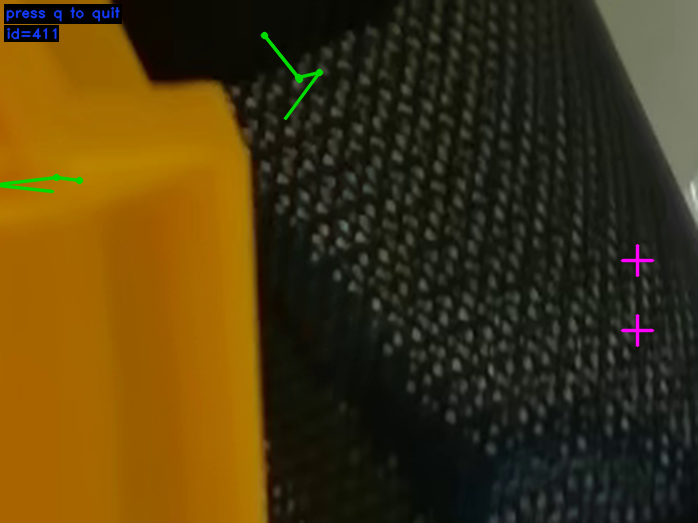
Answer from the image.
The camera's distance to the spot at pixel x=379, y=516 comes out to 15.2 centimeters.
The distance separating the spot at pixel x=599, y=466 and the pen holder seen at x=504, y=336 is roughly 1.6 centimeters.
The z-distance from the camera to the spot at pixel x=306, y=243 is 15.6 centimeters.
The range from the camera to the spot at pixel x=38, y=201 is 9.7 centimeters.
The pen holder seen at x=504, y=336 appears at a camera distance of 15.6 centimeters.
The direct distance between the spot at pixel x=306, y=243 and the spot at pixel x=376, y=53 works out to 2.2 centimeters.
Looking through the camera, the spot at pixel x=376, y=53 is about 16.1 centimeters away.
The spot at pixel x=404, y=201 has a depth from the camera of 15.7 centimeters.
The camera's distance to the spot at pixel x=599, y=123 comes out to 17.1 centimeters.
